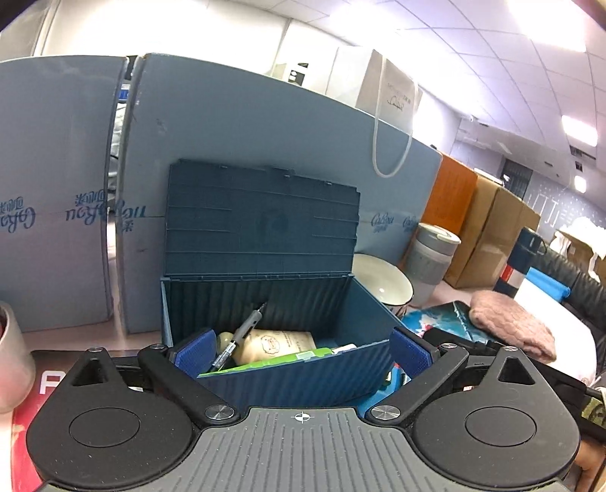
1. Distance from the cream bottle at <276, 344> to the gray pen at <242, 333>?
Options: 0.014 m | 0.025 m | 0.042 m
0.042 m
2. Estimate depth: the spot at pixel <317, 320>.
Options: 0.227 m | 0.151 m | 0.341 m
0.341 m
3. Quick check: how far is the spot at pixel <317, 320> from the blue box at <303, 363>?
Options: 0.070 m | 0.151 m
0.151 m
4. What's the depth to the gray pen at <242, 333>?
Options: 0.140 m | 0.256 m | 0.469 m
0.256 m
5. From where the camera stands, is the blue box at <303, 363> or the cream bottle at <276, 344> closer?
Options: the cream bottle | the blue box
the blue box
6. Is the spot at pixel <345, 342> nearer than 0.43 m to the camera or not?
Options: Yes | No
Yes
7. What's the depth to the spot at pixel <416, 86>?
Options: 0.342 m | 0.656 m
0.342 m
